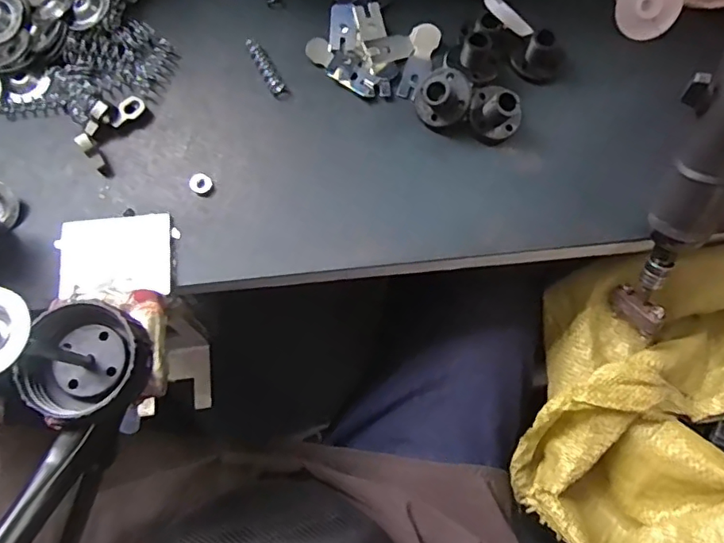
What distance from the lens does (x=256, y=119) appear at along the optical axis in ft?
1.344

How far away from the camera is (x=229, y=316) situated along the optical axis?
513 millimetres

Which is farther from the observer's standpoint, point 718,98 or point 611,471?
point 611,471

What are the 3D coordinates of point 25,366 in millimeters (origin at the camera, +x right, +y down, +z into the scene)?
(-186, 52, 292)

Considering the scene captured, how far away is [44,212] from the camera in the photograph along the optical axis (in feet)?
1.250

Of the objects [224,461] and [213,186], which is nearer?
[213,186]

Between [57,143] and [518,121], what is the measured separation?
0.350 meters

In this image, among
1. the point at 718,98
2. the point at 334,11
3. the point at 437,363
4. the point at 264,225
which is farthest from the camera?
the point at 437,363

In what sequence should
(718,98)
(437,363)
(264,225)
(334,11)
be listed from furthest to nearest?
(437,363) → (334,11) → (264,225) → (718,98)

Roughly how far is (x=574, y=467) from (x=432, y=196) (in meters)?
0.253

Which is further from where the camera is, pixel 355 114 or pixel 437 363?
pixel 437 363

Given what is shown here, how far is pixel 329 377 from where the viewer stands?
0.603 m

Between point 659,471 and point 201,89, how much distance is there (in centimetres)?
47.9

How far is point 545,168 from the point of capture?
40.7 centimetres

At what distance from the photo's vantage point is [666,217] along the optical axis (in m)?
0.369

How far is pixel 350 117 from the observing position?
1.363 ft

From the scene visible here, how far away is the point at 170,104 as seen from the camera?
0.412 metres

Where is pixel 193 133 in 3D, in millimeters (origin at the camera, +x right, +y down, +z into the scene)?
(-130, -106, 407)

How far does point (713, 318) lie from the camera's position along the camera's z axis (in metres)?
0.473

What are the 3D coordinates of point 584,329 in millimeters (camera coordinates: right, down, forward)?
(190, 49, 459)

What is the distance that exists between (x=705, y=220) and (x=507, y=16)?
20.9 cm

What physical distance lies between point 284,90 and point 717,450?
0.451 meters

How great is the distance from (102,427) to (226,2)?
34.1cm
